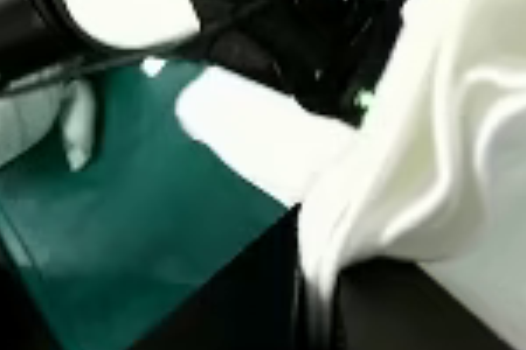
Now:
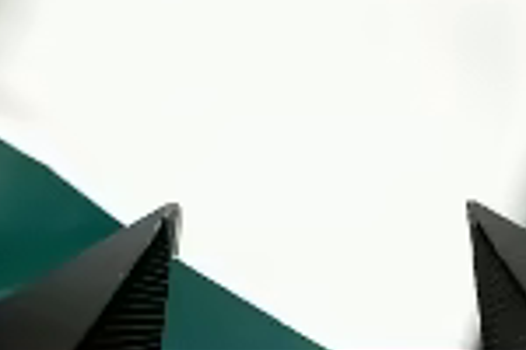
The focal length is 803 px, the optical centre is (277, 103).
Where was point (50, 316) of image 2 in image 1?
on the gripper
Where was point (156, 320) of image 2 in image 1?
on the gripper
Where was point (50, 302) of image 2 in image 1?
on the gripper
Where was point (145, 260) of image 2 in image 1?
on the gripper
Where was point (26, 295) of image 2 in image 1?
on the gripper
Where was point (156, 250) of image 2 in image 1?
on the gripper
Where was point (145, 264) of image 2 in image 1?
on the gripper
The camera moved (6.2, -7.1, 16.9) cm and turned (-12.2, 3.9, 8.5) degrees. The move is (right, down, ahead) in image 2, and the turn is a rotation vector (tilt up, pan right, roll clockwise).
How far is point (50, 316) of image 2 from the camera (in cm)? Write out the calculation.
Same point in image 1: it moves with the camera, so can't triangulate
Depth by eye: about 11.5 cm
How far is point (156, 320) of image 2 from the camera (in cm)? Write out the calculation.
Same point in image 1: it moves with the camera, so can't triangulate
Depth by eye: about 15.5 cm
